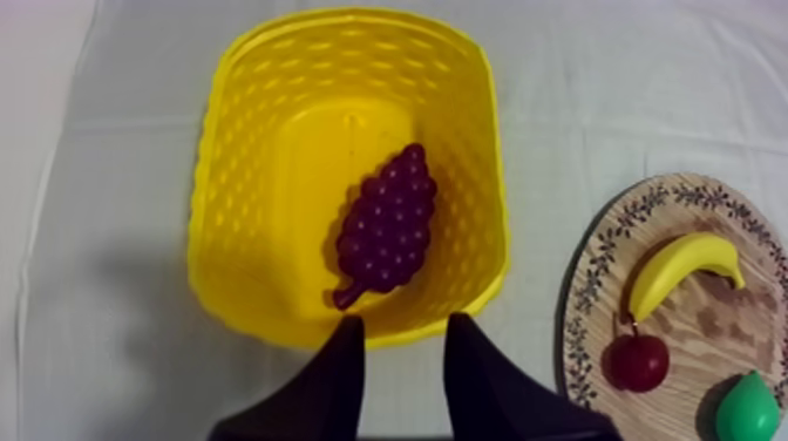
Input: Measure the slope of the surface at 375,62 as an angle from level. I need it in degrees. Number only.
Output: 81
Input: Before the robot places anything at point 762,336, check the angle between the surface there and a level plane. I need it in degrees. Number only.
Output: 6
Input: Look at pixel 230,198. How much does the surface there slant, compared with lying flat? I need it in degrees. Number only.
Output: 81
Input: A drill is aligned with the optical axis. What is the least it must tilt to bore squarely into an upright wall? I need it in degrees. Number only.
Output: 75
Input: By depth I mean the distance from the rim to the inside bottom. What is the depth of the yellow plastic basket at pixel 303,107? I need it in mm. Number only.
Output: 110
